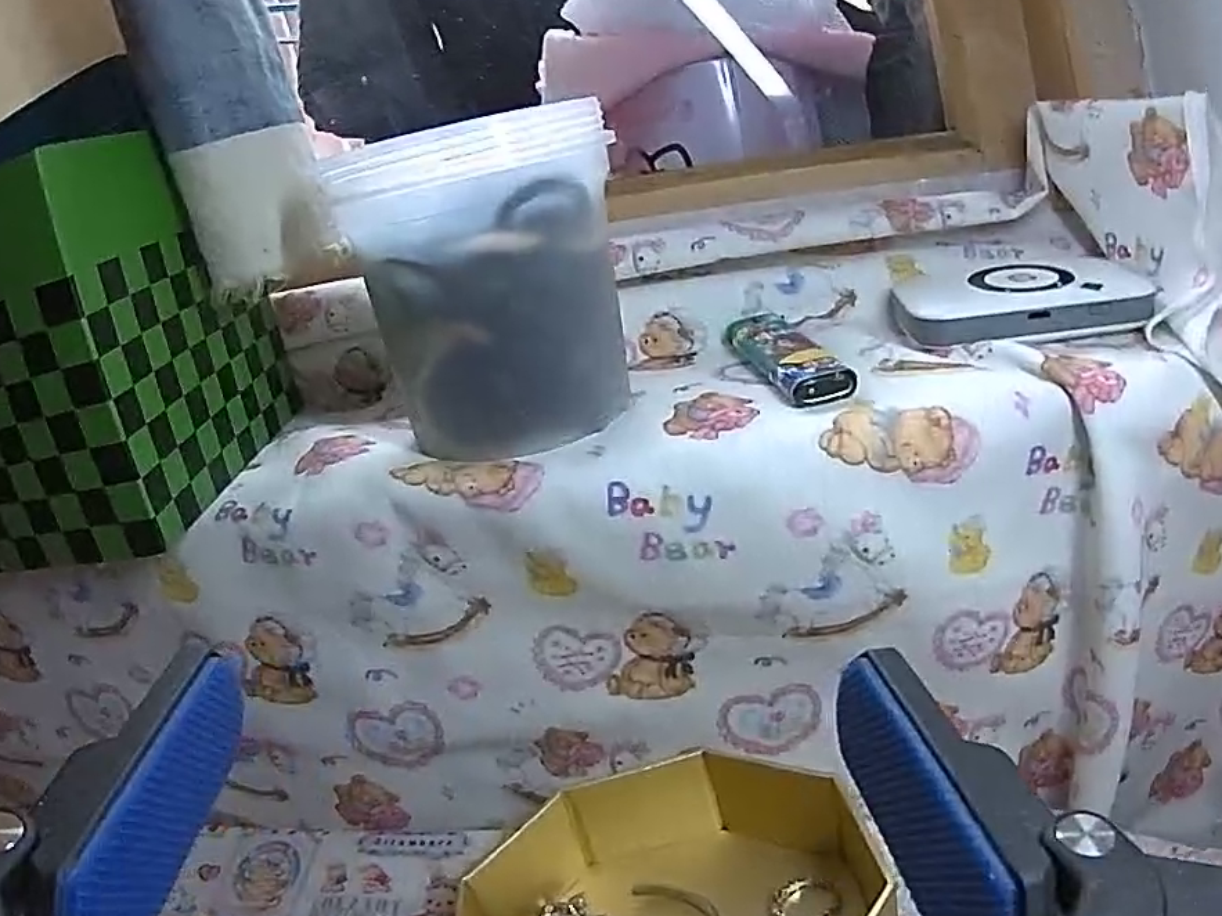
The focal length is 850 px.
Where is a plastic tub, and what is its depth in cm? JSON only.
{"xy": [475, 231], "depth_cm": 24.4}
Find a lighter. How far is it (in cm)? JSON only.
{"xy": [767, 345], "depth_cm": 28.9}
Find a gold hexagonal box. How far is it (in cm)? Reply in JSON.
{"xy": [691, 857], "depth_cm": 26.3}
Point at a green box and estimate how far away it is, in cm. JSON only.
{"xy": [22, 375], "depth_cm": 23.2}
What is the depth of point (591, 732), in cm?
28.3
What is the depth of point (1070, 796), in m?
0.253
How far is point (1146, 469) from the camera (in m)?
0.220
